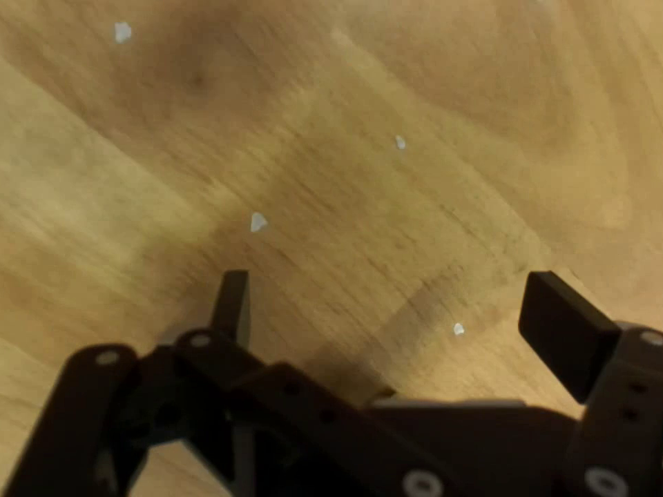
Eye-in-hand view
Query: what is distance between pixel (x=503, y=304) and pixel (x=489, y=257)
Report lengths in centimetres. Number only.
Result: 2.4
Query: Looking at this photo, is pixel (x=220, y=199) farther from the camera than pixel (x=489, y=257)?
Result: no
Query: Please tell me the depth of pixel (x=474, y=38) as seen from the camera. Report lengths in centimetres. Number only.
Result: 19.5
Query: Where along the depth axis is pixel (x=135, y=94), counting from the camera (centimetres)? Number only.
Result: 16.9
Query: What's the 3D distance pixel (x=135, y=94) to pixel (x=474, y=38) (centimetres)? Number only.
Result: 12.6
